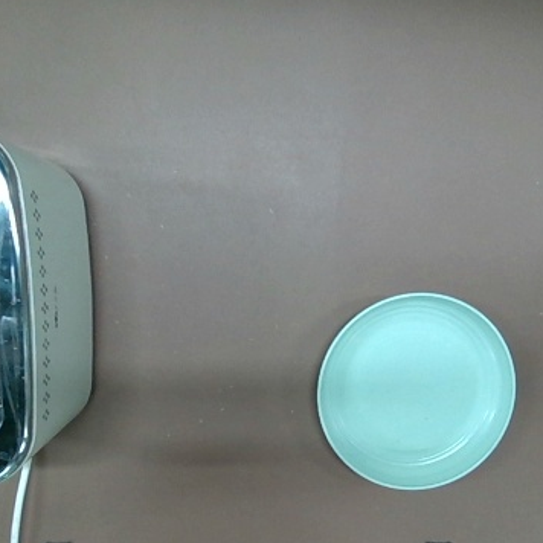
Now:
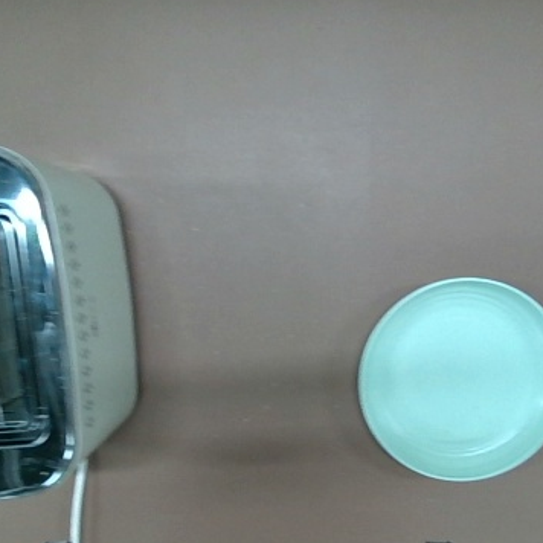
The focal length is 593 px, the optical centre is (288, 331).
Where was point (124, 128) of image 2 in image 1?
[95, 119]
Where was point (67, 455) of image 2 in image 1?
[22, 448]
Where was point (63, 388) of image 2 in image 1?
[23, 378]
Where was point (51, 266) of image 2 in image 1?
[17, 252]
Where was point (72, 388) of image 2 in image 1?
[31, 378]
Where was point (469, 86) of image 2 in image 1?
[438, 109]
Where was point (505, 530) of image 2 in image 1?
[448, 539]
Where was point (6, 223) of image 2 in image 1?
out of view
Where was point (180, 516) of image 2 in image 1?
[127, 516]
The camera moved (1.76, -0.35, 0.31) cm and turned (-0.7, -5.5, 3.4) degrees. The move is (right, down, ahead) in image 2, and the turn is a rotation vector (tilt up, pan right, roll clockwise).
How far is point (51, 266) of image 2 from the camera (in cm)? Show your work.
In image 1: (17, 252)
Lens distortion: small
Without the rotation = (17, 252) rotated by (0.7, 5.5, -3.4) degrees = (79, 262)
Shift in x = 79 - 51 = 28 px
Pixels from centre = 79 - 288 = -209 px
Depth = (focal length × move right - pixels from centre × move ahead) / shift = (593 × 1.76 - (-209) × 0.31) / 28 = (1043.68 - (-64.79)) / 28 = 1108.47 / 28 = 39.6 cm
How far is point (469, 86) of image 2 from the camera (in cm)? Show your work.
In image 1: (438, 109)
Lens distortion: small
Without the rotation = (438, 109) rotated by (0.7, 5.5, -3.4) degrees = (487, 84)
Shift in x = 487 - 469 = 18 px
Pixels from centre = 487 - 288 = 199 px
Depth = (focal length × move right - pixels from centre × move ahead) / shift = (593 × 1.76 - 199 × 0.31) / 18 = (1043.68 - 61.69) / 18 = 981.99 / 18 = 54.6 cm
